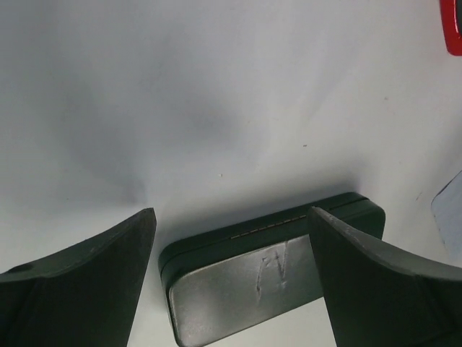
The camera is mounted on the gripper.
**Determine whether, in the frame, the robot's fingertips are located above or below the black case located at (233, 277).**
Above

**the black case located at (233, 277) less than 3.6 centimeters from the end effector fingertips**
No

